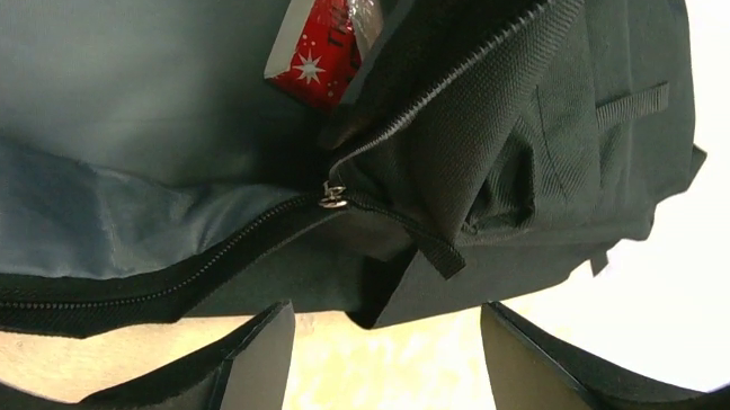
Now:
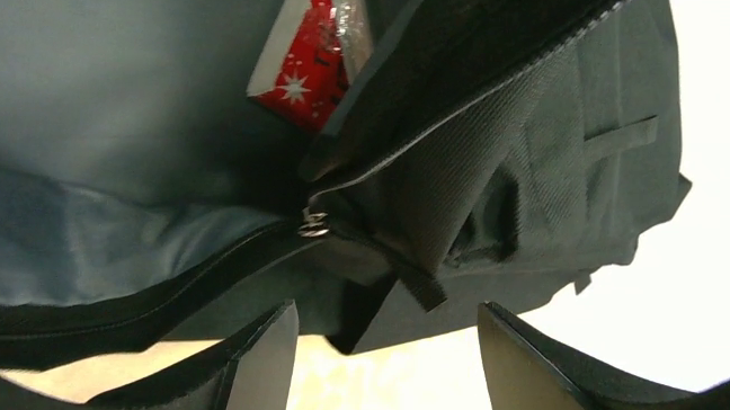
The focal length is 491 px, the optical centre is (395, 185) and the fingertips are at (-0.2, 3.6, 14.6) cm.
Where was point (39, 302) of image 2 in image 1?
[78, 275]
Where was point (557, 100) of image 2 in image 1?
[567, 68]
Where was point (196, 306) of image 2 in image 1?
[223, 279]
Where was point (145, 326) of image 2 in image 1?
[175, 298]
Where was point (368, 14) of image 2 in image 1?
out of view
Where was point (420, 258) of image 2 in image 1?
[438, 225]
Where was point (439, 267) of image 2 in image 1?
[457, 234]
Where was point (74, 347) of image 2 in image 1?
[111, 317]
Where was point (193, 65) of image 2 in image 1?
[211, 51]
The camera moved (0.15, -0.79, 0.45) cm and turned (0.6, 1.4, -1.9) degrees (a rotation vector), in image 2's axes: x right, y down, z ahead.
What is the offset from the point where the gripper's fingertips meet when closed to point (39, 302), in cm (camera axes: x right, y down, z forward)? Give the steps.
Match in image 1: (78, 275)
Lens distortion: small
Corrected for the turn = (78, 275) rotated by (-0.6, -1.4, 1.9) degrees = (57, 271)
Parallax in y = 271 - 302 = -31 px
Pixels from centre = 271 - 185 = 86 px
Depth = (focal length × move down - pixels from centre × move ahead) / parallax = (491 × (-0.79) - 86 × 0.45) / (-31) = (-387.89 - 38.7) / (-31) = -426.59 / (-31) = 13.8 cm
Right of the camera = (x - centre x) × depth / focal length = (39 - 395) × 13.8 / 491 = -10.0 cm
Down from the camera = (y - centre y) × depth / focal length = (302 - 185) × 13.8 / 491 = 3.3 cm
From the fingertips = (right, down, depth) - fingertips = (-10.0, 3.3, 13.8) - (-0.2, 3.6, 14.6) = (-9.8, -0.3, -0.8) cm
Between the fingers? no
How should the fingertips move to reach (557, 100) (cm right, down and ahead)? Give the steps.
Match in image 1: (567, 68)
Lens distortion: small
Corrected for the turn = (567, 68) rotated by (-0.6, -1.4, 1.9) degrees = (557, 80)
Parallax in y = 80 - 100 = -20 px
Pixels from centre = 80 - 185 = -105 px
Depth = (focal length × move down - pixels from centre × move ahead) / parallax = (491 × (-0.79) - (-105) × 0.45) / (-20) = (-387.89 - (-47.25)) / (-20) = -340.64 / (-20) = 17.0 cm
Right of the camera = (x - centre x) × depth / focal length = (557 - 395) × 17.0 / 491 = 5.6 cm
Down from the camera = (y - centre y) × depth / focal length = (100 - 185) × 17.0 / 491 = -2.9 cm
From the fingertips = (right, down, depth) - fingertips = (5.6, -2.9, 17.0) - (-0.2, 3.6, 14.6) = (5.8, -6.5, 2.4) cm
Between the fingers? no
